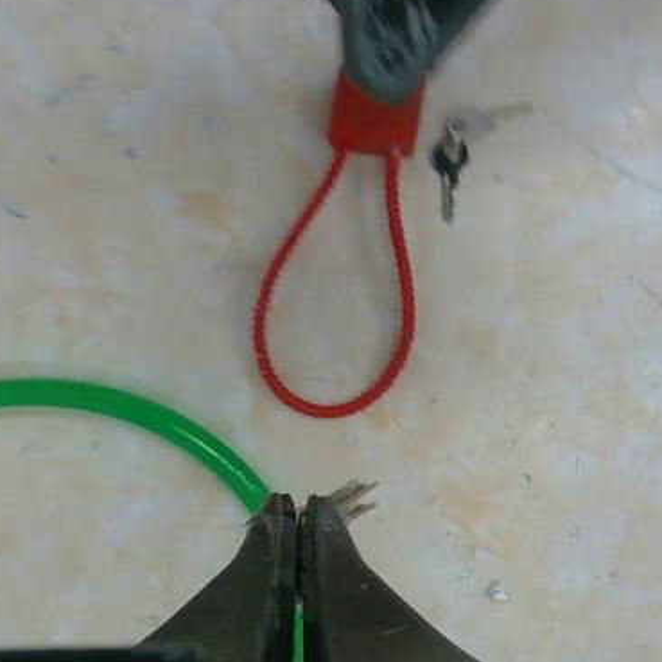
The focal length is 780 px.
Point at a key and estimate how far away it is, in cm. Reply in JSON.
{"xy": [449, 153], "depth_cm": 30.4}
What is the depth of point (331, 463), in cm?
31.7
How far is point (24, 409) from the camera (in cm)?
33.4
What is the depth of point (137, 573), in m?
0.331
